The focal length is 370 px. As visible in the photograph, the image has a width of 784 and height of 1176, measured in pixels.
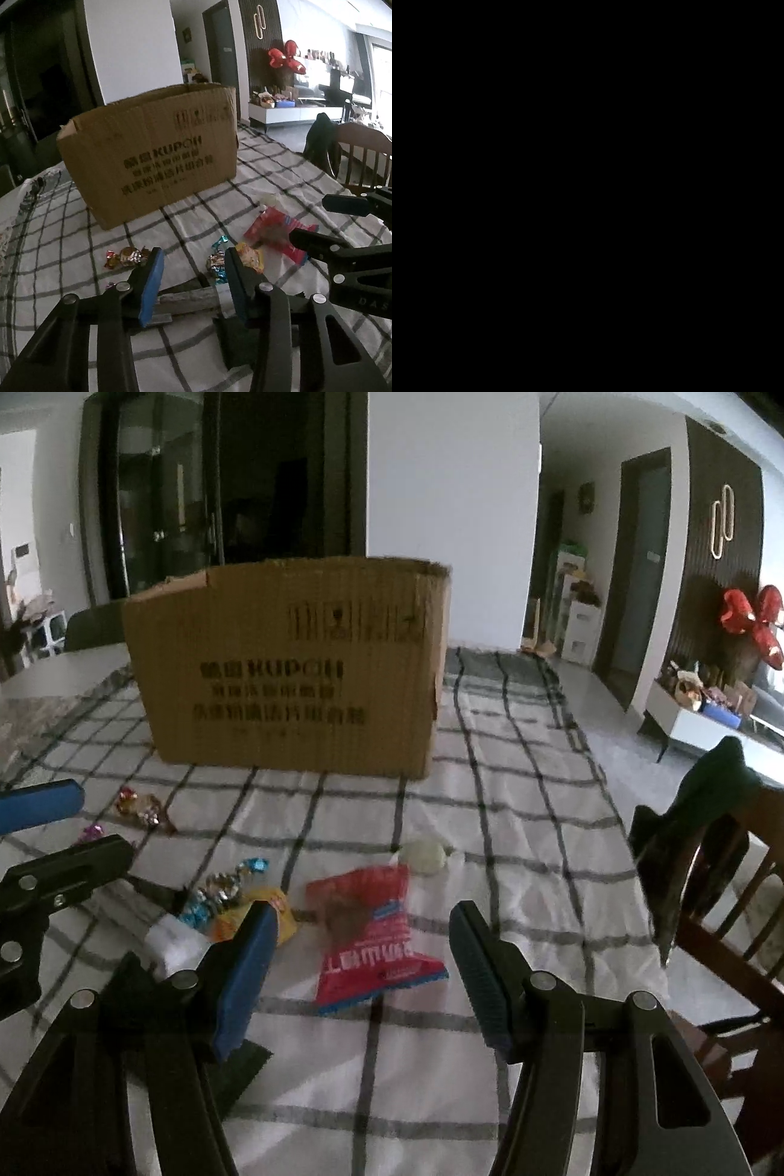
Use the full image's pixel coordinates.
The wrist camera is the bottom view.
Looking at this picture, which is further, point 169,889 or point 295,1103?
point 169,889

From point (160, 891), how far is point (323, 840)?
0.349ft

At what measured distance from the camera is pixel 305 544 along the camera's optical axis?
1338mm

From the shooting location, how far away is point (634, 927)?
17.6cm

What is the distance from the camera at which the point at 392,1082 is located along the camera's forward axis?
11.9 cm

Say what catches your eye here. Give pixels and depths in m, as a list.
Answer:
- red packet (372, 934): 0.156 m
- box (292, 670): 0.229 m
- checked cloth (508, 814): 0.258 m

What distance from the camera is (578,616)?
2815 mm

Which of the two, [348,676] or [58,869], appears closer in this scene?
[58,869]

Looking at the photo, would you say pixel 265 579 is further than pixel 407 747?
No

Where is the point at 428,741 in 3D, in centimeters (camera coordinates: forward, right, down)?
(26.0, 2.6, -3.0)

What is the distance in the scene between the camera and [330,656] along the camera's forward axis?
222mm

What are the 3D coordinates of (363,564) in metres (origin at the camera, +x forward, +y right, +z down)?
(0.305, -0.023, -0.206)

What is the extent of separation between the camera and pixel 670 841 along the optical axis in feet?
0.97

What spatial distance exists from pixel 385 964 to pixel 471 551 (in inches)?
53.65

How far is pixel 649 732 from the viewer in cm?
195.8

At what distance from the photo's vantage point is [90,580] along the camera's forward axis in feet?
4.20

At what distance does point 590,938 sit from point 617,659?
10.697 ft

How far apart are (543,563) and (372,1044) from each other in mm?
4200
